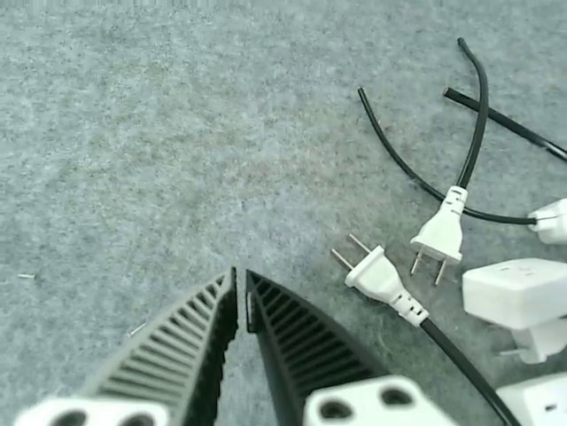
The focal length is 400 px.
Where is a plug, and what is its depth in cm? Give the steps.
Location: (438, 241)
Edge pixels: (426, 223), (460, 248)
Size in pixels = √((460 - 426)² + (248 - 223)²) = 42 px
Real size ≈ 1.6 cm
Depth = focal length × real size / size in pixels = 400 × 1.6 / 42 = 15.2 cm
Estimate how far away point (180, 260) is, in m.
0.16
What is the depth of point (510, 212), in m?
0.18
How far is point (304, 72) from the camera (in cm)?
19.2
